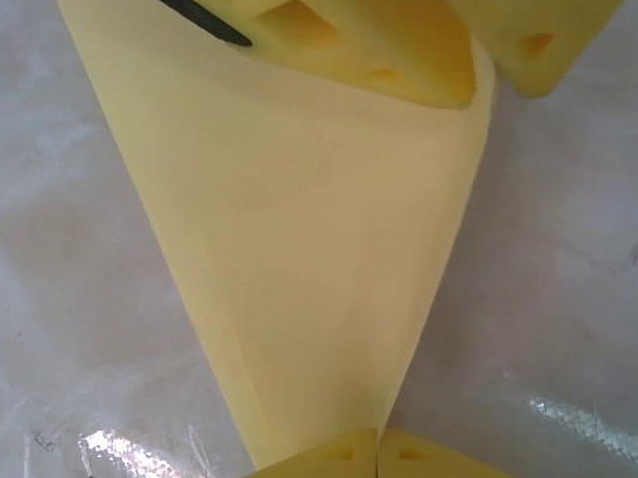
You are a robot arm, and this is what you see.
Prompt: How far in the gripper's pointing direction does the yellow sheet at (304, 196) lie beyond the fingertips?
Response: 3.1 centimetres

Prompt: right shift needed to reach the yellow sheet? (Y/N)
Response: N

